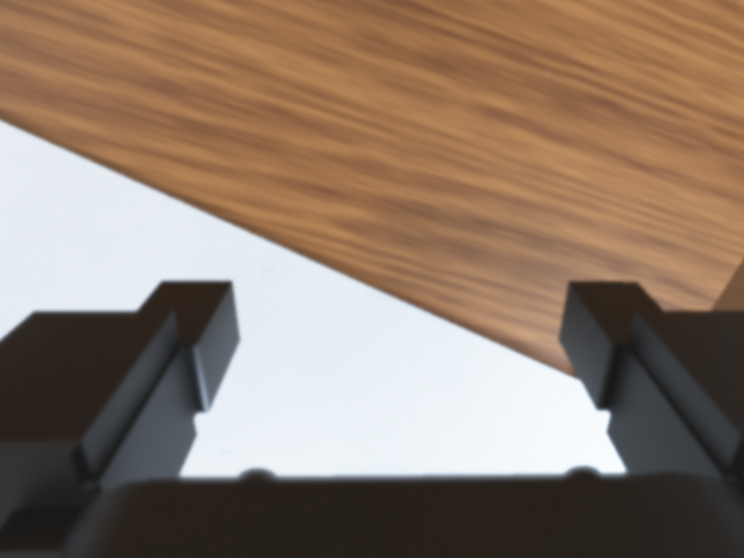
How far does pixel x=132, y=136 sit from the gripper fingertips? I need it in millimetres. My estimate: 86 mm.
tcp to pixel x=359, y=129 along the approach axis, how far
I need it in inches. It's 1.7 in.
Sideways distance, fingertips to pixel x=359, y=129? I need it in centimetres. Should be 1.0 cm left.
